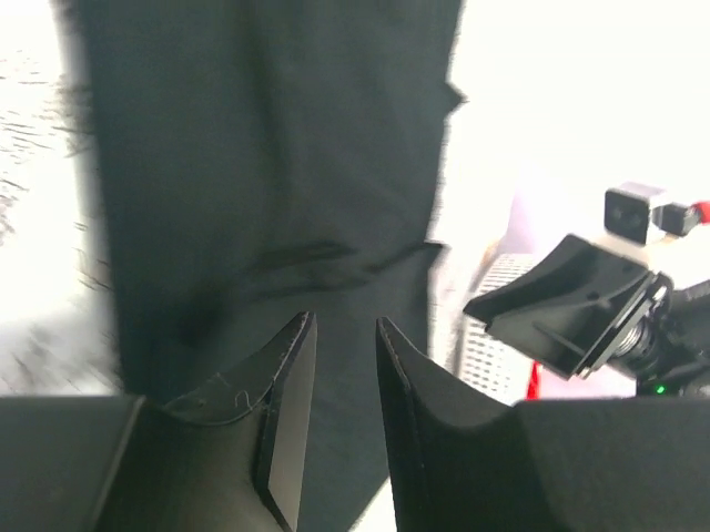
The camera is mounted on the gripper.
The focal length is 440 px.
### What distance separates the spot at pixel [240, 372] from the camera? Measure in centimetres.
9.2

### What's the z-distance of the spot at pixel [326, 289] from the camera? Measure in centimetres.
24.1

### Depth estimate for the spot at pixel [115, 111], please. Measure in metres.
0.124

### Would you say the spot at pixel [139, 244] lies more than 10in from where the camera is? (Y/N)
N.

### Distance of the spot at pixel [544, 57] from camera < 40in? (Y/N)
Y.

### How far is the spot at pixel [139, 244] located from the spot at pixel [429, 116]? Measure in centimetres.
25.0

